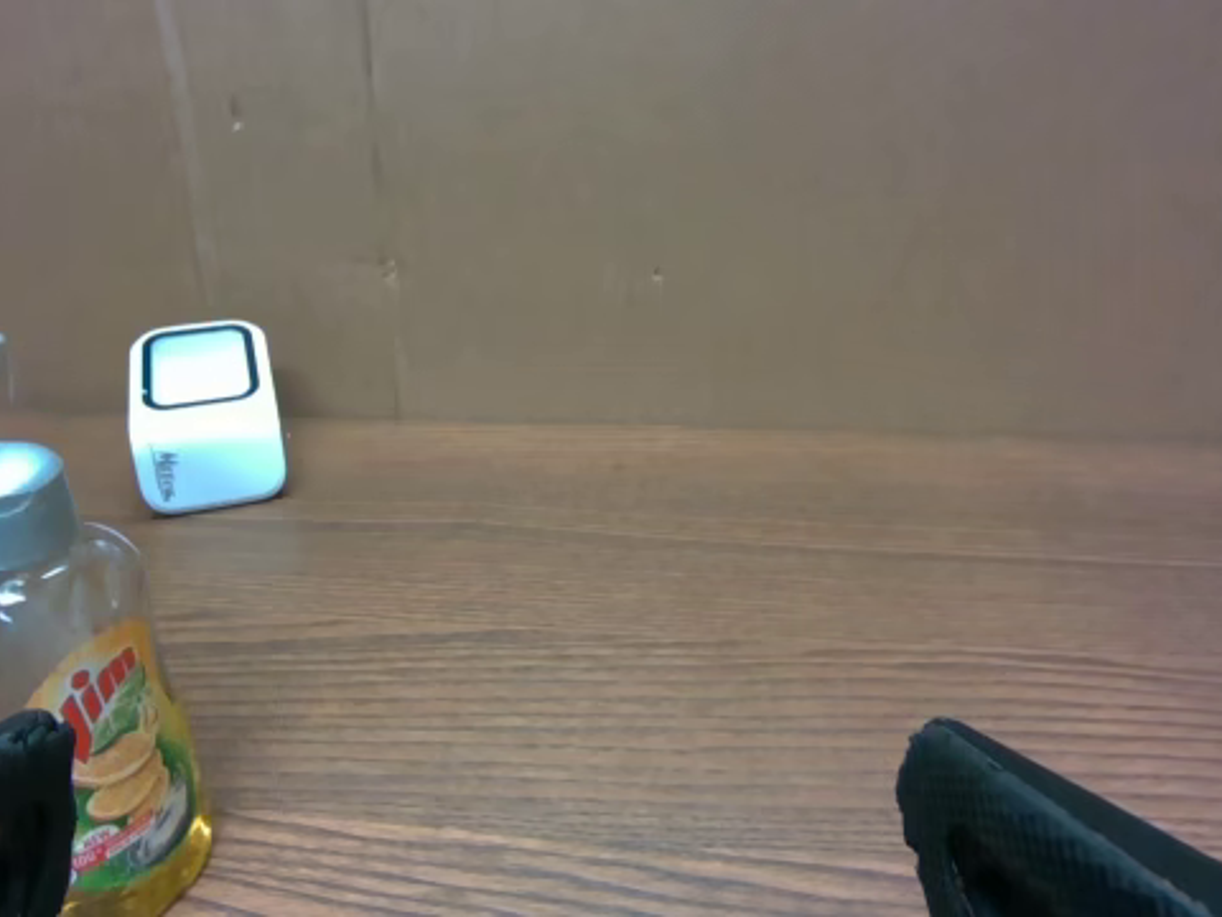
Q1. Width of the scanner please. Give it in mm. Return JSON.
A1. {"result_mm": 88}

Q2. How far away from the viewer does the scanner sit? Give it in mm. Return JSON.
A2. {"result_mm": 512}

